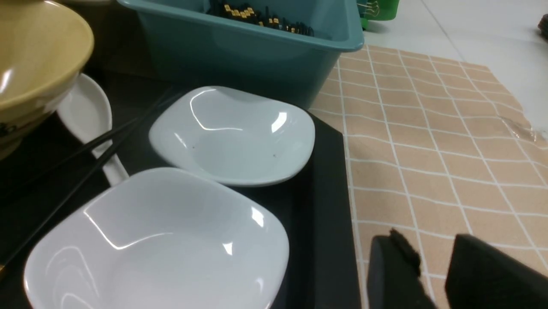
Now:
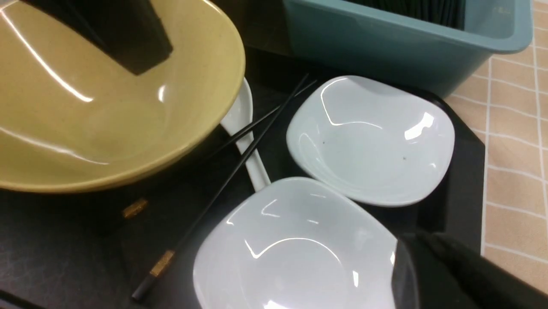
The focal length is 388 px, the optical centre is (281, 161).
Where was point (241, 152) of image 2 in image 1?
[97, 157]
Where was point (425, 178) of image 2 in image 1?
[293, 161]
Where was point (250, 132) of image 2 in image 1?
[108, 140]
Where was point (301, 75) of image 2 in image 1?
[166, 93]
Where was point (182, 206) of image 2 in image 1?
[22, 219]
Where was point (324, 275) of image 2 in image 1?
[199, 265]
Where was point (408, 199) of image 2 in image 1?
[276, 178]
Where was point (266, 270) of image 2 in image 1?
[130, 268]
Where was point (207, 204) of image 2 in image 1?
[55, 214]
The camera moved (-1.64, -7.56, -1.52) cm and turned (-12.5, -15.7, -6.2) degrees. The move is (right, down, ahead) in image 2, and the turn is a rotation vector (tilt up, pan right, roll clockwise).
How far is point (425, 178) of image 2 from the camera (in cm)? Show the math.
Match in image 1: (293, 161)
Lens distortion: small
Corrected for the turn = (293, 161) rotated by (12.5, 15.7, 6.2) degrees = (410, 80)
Parallax in y = 80 - 178 = -98 px
Pixels from centre = 80 - 161 = -81 px
Depth = (focal length × move down - pixels from centre × move ahead) / parallax = (388 × (-7.56) - (-81) × (-1.52)) / (-98) = (-2933.28 - 123.12) / (-98) = -3056.4 / (-98) = 31.2 cm
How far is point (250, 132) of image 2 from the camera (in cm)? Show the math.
Match in image 1: (108, 140)
Lens distortion: small
Corrected for the turn = (108, 140) rotated by (12.5, 15.7, 6.2) degrees = (228, 45)
Parallax in y = 45 - 132 = -87 px
Pixels from centre = 45 - 161 = -116 px
Depth = (focal length × move down - pixels from centre × move ahead) / parallax = (388 × (-7.56) - (-116) × (-1.52)) / (-87) = (-2933.28 - 176.32) / (-87) = -3109.6 / (-87) = 35.7 cm
